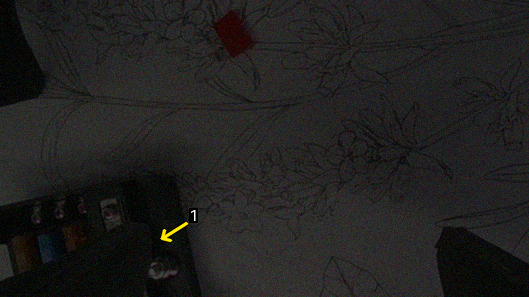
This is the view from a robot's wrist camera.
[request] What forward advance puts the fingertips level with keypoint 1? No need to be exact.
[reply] About 0.04 m, forward only.
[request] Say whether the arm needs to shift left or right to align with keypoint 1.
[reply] Left!
